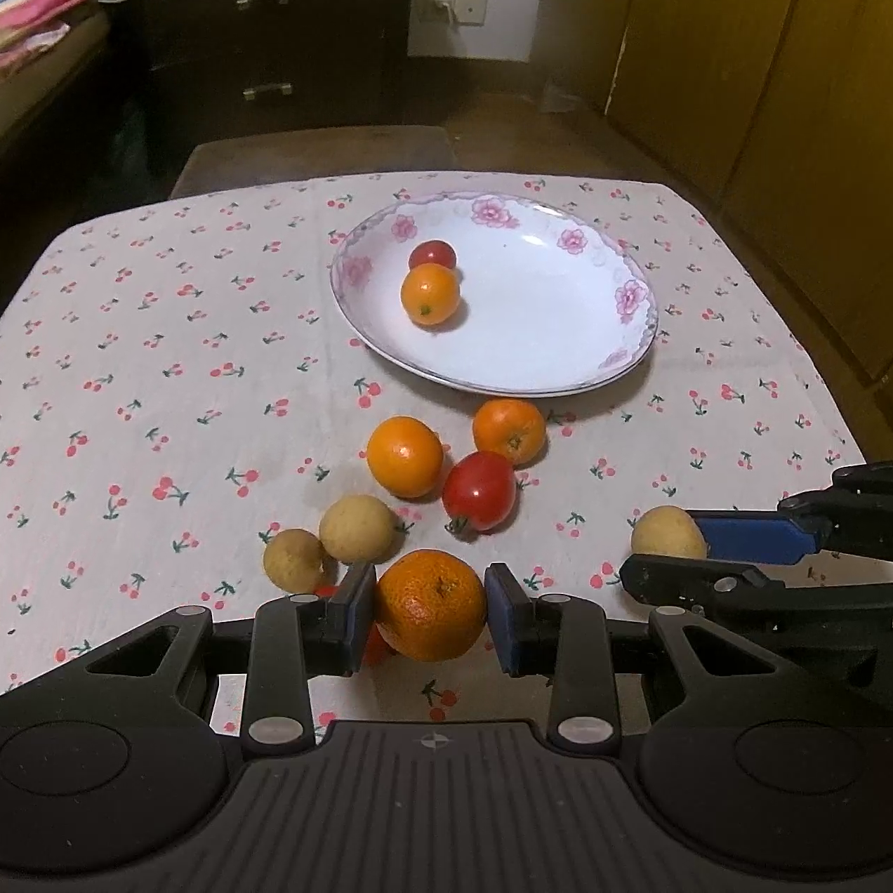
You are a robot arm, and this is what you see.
Direction check: does moving the tan round fruit @ (667,530) to the cloth @ (172,397) mean going left or right in the image?
left
I need the image direction: is the cloth @ (172,397) up or down from the orange @ (429,602) in this shot?
up
Tell me whether the orange @ (429,602) has to head closer to the camera or farther from the camera to reach the red tomato @ (479,491).
farther
